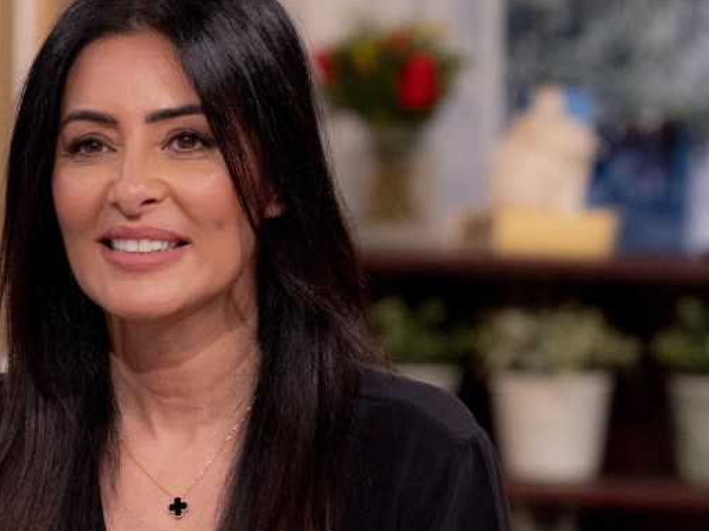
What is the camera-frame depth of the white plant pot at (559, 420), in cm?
1022.7
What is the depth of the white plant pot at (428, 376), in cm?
1043.7
